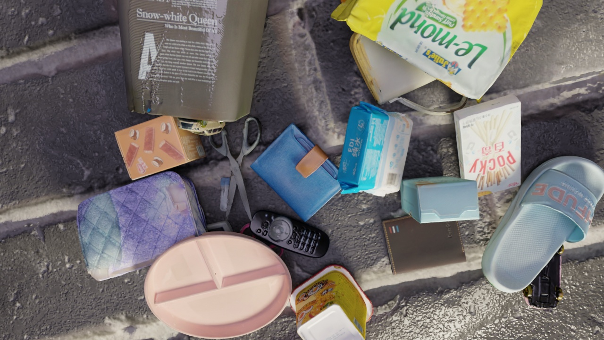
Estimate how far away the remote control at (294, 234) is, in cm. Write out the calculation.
Edges: (250, 221), (328, 247)
Actual size parallel to the image plane ≈ 13.6 cm
Size in the image = √((328 − 250)² + (247 − 221)²) = 82 px
Focal length ≈ 430 px
Distance from the camera = focal length × actual size ÷ size in the image = 430 × 13.6 ÷ 82 = 71.3 cm
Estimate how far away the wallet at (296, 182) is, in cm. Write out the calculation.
Edges: (270, 144), (327, 202)
Actual size parallel to the image plane ≈ 13.1 cm
Size in the image = √((327 − 270)² + (202 − 144)²) = 81 px
Distance from the camera = focal length × actual size ÷ size in the image = 430 × 13.1 ÷ 81 = 69.5 cm
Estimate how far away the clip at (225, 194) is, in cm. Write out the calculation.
Edges: (225, 177), (222, 211)
Actual size parallel to the image plane ≈ 5.7 cm
Size in the image = √((225 − 222)² + (211 − 177)²) = 34 px
Distance from the camera = focal length × actual size ÷ size in the image = 430 × 5.7 ÷ 34 = 72.1 cm
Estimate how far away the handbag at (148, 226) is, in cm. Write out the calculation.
Edges: (80, 245), (199, 204)
Actual size parallel to the image plane ≈ 20.4 cm
Size in the image = √((199 − 80)² + (245 − 204)²) = 126 px
Distance from the camera = focal length × actual size ÷ size in the image = 430 × 20.4 ÷ 126 = 69.6 cm
